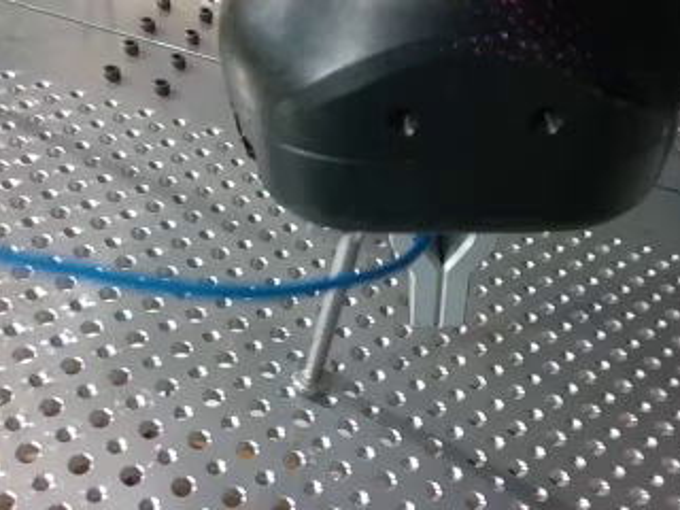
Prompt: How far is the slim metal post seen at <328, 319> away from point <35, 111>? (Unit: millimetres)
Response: 231 mm

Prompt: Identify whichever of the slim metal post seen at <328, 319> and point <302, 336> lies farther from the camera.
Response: That would be point <302, 336>.

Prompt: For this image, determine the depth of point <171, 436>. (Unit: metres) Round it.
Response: Roughly 0.27 m from the viewpoint.

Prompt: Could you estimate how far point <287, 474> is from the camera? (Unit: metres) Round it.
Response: Estimated at 0.26 m.

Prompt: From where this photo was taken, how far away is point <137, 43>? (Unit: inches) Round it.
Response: 17 in, roughly.

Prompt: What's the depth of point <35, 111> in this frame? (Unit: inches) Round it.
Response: Maybe 15 in.

